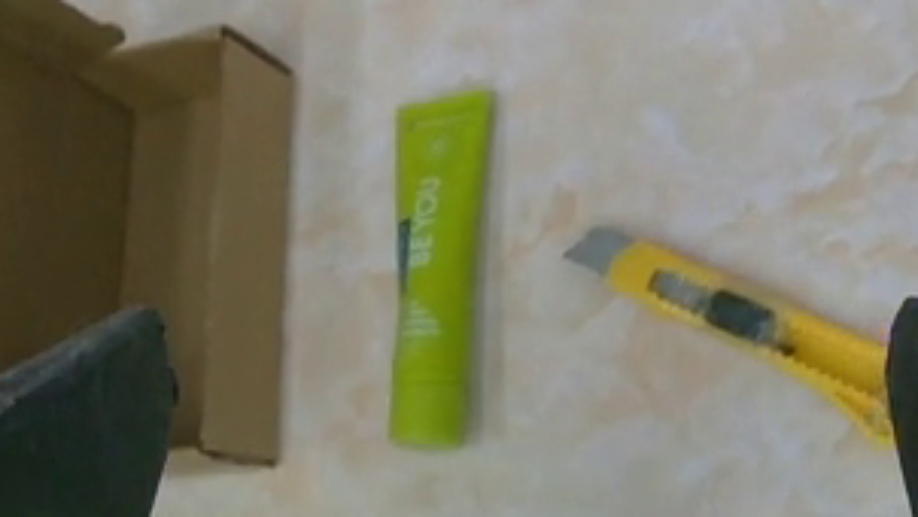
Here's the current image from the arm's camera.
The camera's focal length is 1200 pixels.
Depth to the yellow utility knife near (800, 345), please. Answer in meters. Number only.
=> 0.431
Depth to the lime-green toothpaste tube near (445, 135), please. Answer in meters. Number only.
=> 0.507
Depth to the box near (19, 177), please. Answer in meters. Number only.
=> 0.494
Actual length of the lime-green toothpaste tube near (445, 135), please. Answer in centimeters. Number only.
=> 14.8
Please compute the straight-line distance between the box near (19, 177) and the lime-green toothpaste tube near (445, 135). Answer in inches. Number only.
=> 7.0
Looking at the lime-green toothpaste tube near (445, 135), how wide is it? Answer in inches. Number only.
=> 1.2
